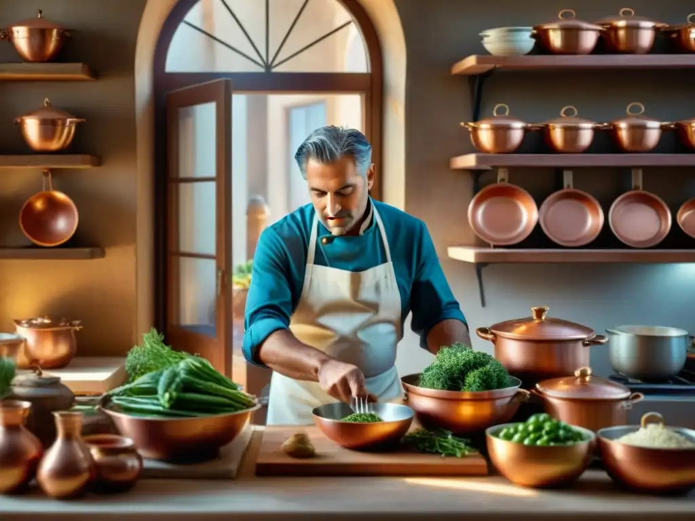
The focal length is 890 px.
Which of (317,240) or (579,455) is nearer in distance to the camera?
(579,455)

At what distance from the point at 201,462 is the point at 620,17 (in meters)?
2.94

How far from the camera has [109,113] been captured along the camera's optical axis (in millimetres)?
4184

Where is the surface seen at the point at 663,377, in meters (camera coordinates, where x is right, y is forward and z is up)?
(1.27, 3.56, -0.47)

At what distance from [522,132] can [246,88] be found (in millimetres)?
1454

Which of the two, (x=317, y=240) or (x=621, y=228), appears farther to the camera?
(x=621, y=228)

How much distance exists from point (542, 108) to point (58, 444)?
119 inches

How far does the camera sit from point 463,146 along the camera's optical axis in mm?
4199

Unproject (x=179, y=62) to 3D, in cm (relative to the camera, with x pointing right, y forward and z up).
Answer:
(-86, 457, 102)

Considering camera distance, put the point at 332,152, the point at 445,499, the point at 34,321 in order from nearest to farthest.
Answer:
the point at 445,499
the point at 332,152
the point at 34,321

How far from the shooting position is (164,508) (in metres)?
1.74

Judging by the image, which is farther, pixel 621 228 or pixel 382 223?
pixel 621 228

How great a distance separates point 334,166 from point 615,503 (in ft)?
3.86

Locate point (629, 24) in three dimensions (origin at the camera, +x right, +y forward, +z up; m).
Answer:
(1.23, 3.89, 1.04)

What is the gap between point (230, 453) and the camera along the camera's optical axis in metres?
2.10

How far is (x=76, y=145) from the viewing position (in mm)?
4191

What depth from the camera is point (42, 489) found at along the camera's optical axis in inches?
72.8

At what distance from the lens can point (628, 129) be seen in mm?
3916

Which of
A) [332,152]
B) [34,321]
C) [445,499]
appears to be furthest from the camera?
[34,321]

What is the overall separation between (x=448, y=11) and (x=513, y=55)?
464mm

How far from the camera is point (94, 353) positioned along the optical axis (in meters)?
4.25

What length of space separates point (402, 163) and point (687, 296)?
5.01ft

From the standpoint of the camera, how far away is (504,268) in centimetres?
423
